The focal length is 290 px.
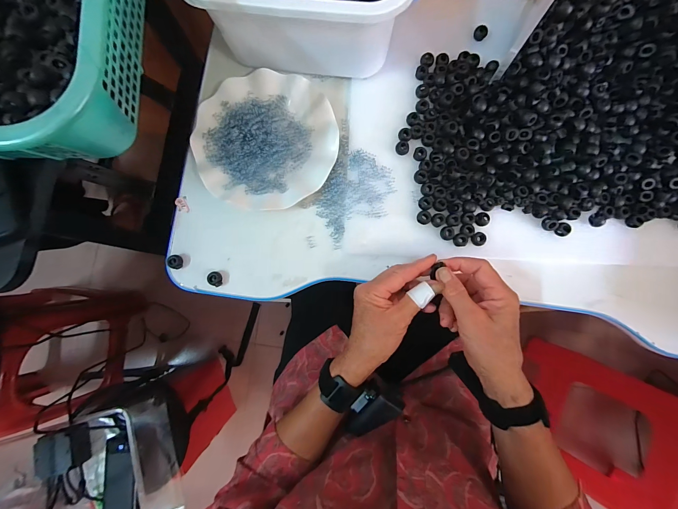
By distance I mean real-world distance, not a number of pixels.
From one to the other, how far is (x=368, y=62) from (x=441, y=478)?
0.494 m

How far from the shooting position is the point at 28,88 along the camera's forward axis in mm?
242

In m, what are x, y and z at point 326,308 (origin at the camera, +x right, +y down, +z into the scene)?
(-0.023, 0.101, 0.553)

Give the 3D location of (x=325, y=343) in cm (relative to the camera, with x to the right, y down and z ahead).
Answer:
(-2.3, 14.9, 49.2)

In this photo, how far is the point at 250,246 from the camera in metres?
0.389

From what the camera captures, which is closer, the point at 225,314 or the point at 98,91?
the point at 98,91

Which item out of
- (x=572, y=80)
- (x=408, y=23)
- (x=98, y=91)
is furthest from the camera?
(x=408, y=23)

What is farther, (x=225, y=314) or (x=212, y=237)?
(x=225, y=314)

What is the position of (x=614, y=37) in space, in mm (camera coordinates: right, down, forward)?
(334, -263, 356)

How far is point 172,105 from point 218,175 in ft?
0.930

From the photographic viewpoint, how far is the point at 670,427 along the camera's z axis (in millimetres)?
583

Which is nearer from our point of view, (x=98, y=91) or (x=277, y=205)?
(x=98, y=91)

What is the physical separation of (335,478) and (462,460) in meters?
0.156

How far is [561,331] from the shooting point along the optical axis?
108.3 cm

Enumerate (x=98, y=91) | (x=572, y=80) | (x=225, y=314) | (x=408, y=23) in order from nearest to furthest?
(x=98, y=91)
(x=572, y=80)
(x=408, y=23)
(x=225, y=314)

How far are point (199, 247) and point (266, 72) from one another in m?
0.250

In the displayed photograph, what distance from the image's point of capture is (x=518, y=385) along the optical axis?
0.283m

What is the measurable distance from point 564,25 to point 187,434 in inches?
38.35

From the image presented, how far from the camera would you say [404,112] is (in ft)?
1.292

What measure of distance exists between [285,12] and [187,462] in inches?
33.83

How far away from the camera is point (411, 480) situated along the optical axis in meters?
0.294

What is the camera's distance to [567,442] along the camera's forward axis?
95.6 cm

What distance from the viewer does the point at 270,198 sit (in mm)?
379
